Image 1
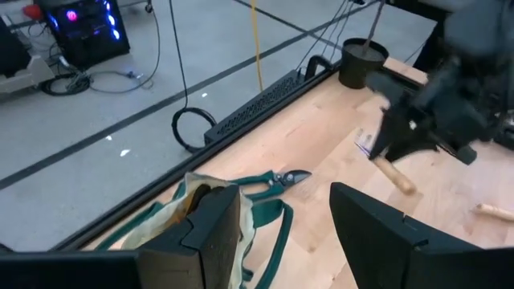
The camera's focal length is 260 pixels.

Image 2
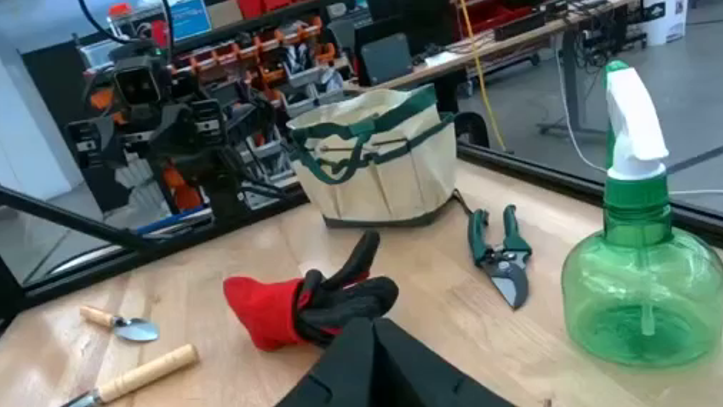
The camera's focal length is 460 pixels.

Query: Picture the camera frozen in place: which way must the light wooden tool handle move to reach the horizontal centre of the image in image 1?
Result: left
